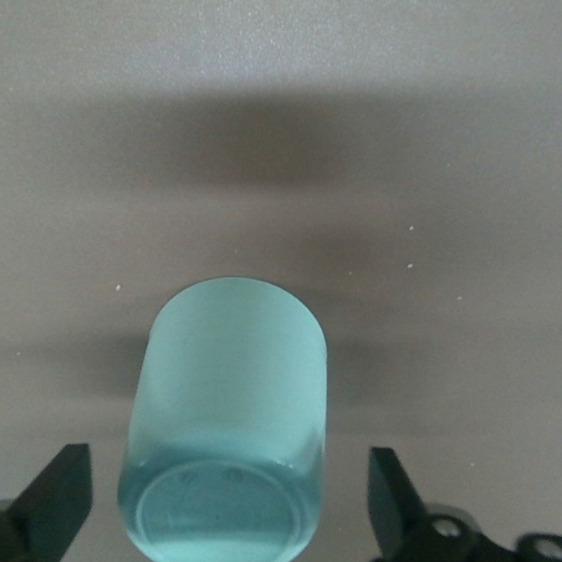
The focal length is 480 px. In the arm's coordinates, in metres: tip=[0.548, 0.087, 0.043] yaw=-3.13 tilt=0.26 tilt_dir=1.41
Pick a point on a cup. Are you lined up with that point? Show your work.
Cup: at (220, 490)
Where the gripper would land: (235, 459)
Gap right in the image ≈ 0.000 m
Gap up in the image ≈ 0.021 m (measured in the arm's xy plane; from this camera angle, the point appears below the landing spot)
Image right, in the arm's axes = (cos(yaw), sin(yaw)) = (cos(-3.13), sin(-3.13)) = (-1.000, -0.012)
Image up, in the arm's axes = (-sin(yaw), cos(yaw)) = (0.012, -1.000)
Move = gap right * image right + gap up * image up = 0.000 * (-1.000, -0.012) + 0.021 * (0.012, -1.000) = (0.000, -0.021) m
New position = tip + move = (0.548, 0.087) + (0.000, -0.021) = (0.548, 0.066) m
Length of the move = sqrt(0.000^2 + (-0.021)^2) = 0.021 m
Lined up (within 0.02 m)? 0.021 >= 0.02, so no
